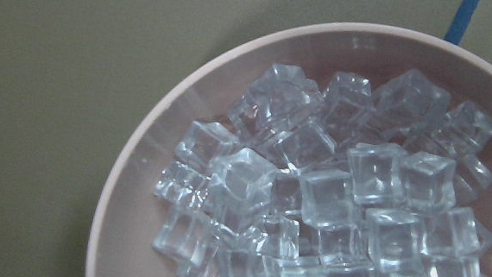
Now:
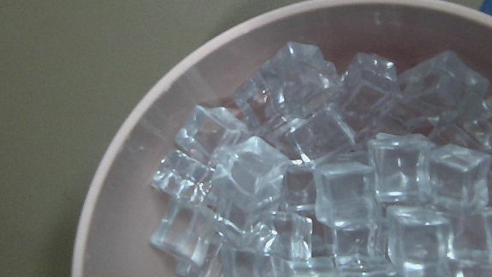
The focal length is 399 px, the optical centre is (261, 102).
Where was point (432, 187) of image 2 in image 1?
[405, 190]
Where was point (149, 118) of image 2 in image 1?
[153, 133]
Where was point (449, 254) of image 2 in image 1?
[423, 251]
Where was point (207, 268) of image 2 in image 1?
[205, 269]
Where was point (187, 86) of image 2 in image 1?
[185, 104]
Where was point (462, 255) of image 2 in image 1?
[434, 251]
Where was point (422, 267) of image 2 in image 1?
[398, 262]
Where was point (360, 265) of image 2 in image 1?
[343, 262]
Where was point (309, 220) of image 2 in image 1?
[296, 222]
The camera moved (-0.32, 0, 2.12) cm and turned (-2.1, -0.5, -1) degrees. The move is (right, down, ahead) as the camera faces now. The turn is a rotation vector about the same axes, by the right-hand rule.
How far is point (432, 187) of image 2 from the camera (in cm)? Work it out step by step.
In image 1: (405, 190)
Lens distortion: small
Corrected for the turn = (405, 190) rotated by (2.1, 0.5, 1) degrees = (406, 178)
Shift in x = 406 − 432 = -26 px
Pixels from centre = 406 − 261 = 145 px
Depth = (focal length × move right − pixels from centre × move ahead) ÷ shift = (399 × (-0.32) − 145 × 2.12) ÷ (-26) = (-127.68 − 307.4) ÷ (-26) = -435.08 ÷ (-26) = 16.7 cm
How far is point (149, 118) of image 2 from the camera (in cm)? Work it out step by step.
In image 1: (153, 133)
Lens distortion: small
Corrected for the turn = (153, 133) rotated by (2.1, 0.5, 1) degrees = (157, 116)
Shift in x = 157 − 149 = 8 px, too small to triangulate
Depth by eye ≈ 13.8 cm
